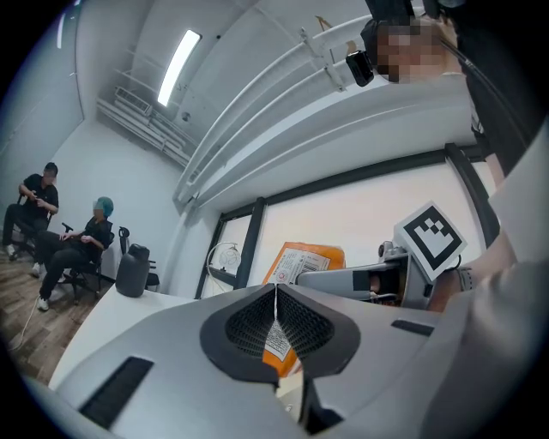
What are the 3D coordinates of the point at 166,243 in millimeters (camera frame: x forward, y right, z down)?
(2103, -2123, 477)

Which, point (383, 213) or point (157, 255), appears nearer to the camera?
point (383, 213)

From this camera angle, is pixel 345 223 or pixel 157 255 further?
pixel 157 255

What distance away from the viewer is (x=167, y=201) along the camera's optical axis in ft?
7.235

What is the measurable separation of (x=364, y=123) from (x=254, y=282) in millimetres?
1405

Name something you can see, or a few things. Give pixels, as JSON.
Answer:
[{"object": "pack", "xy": [302, 257]}]

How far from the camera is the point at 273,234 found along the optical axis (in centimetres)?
118.2

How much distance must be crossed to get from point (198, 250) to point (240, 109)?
176.3 cm

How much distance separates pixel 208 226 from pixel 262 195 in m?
1.042

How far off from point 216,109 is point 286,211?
2.205m

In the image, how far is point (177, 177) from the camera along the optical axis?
7.816 ft

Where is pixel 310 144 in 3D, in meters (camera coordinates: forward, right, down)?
(0.772, 0.241, -0.501)

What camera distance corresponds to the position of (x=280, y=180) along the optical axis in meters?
1.096

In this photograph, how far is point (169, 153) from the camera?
6.612 feet

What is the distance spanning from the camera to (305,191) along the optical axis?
1080mm

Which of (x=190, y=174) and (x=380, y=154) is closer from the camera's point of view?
(x=380, y=154)

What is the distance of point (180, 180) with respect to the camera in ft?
5.502

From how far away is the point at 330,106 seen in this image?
658 mm
